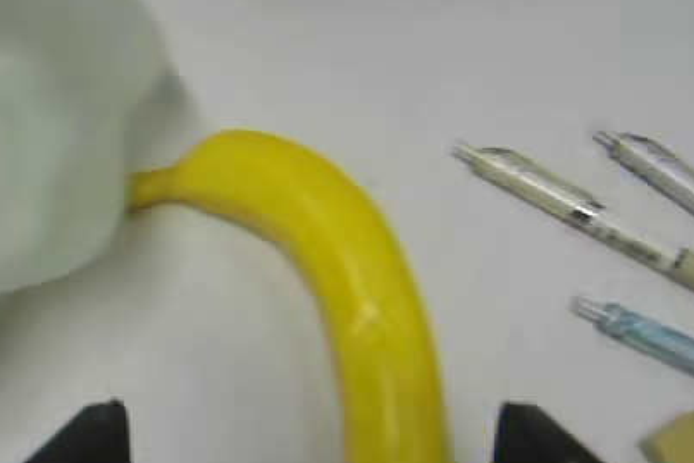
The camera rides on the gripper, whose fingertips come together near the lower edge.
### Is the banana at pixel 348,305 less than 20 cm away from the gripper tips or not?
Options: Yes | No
Yes

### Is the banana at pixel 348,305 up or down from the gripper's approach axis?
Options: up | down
down

